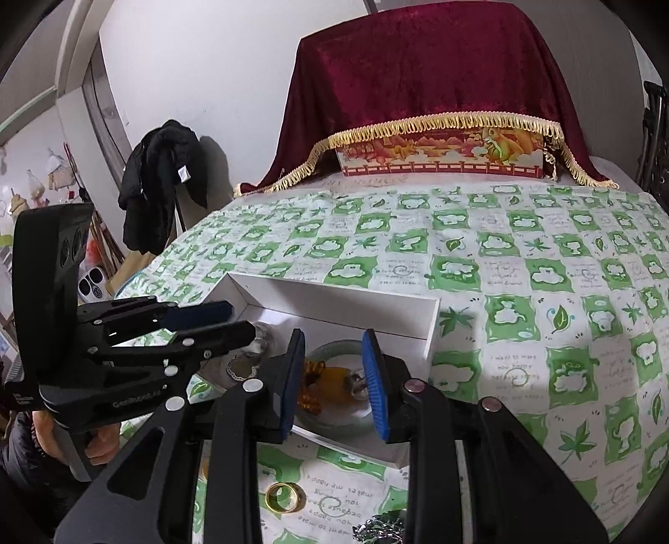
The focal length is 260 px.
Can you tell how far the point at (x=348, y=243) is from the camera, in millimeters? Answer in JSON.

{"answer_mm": 289}

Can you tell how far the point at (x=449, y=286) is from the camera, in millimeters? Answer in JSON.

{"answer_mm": 195}

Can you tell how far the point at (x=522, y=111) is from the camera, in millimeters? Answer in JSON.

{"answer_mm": 249}

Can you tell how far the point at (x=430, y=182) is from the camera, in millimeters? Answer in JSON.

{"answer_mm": 361}

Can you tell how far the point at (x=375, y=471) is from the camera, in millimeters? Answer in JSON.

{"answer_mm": 111}

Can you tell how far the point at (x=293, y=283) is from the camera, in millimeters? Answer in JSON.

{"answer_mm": 188}

